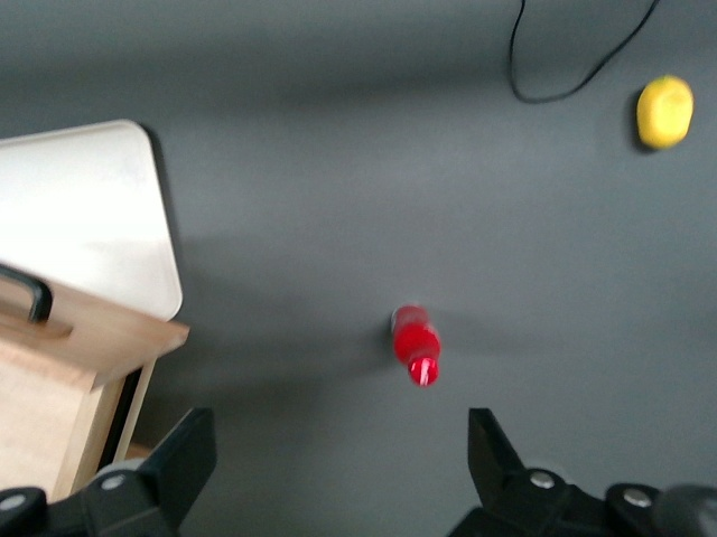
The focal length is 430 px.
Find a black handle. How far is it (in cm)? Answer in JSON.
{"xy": [40, 307], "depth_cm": 31.9}
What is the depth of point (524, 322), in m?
0.596
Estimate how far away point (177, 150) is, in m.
0.572
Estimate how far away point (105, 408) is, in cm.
34.2
